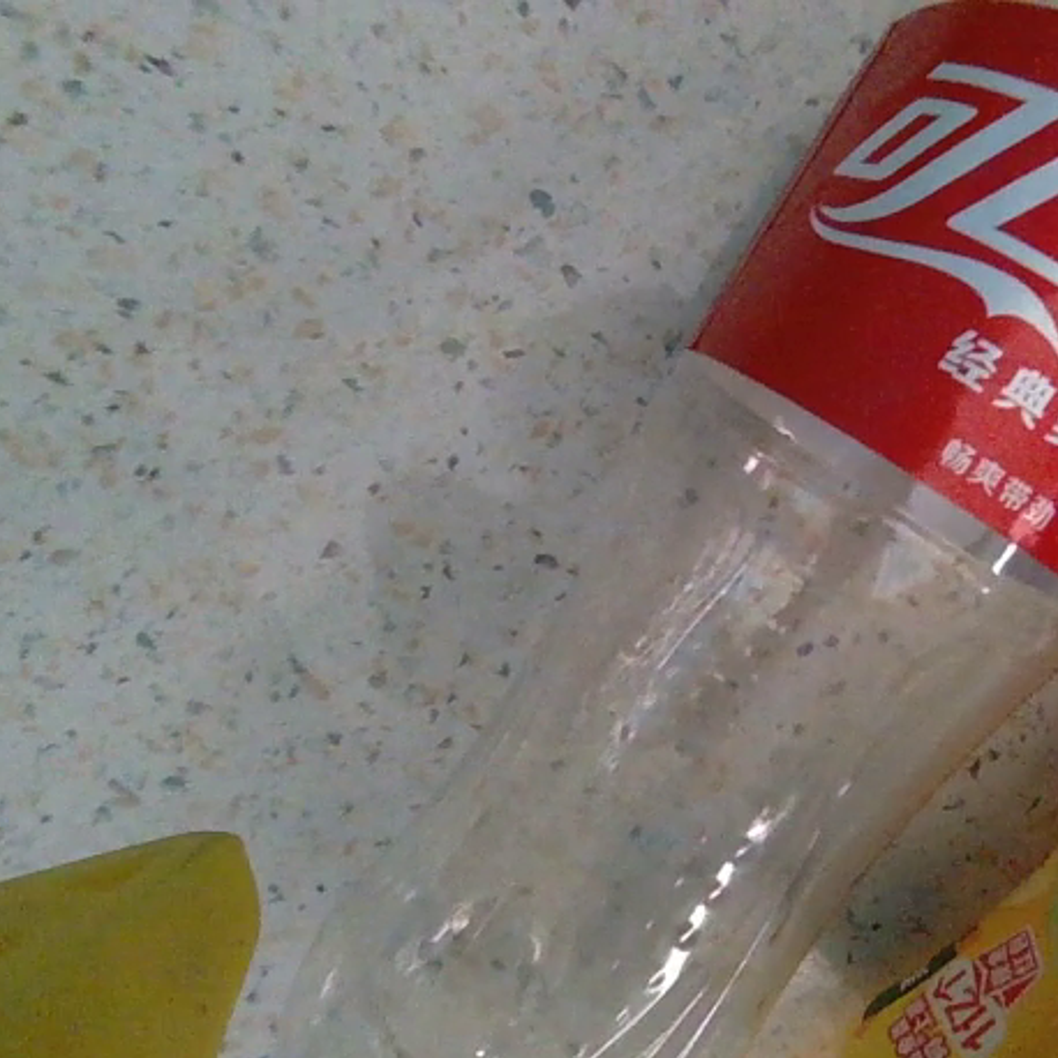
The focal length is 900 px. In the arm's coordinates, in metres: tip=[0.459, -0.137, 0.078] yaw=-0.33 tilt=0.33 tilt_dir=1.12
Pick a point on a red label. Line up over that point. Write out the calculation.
Red label: at (1045, 255)
Where the gripper would land: (638, 699)
Offset right in the image ≈ 0.037 m
Offset up in the image ≈ 0.062 m
Image right, in the arm's axes = (cos(yaw), sin(yaw)) = (cos(-0.33), sin(-0.33)) = (0.946, -0.324)
Image up, in the arm's axes = (-sin(yaw), cos(yaw)) = (0.324, 0.946)
Move = offset right × image right + offset up × image up = 0.037 × (0.946, -0.324) + 0.062 × (0.324, 0.946) = (0.055, 0.047) m
Target = tip + move = (0.459, -0.137) + (0.055, 0.047) = (0.514, -0.090) m
Distance to move = √(0.055² + 0.047²) = 0.072 m
Lined up to begin with (within 0.02 m)? 0.072 ≥ 0.02, so no
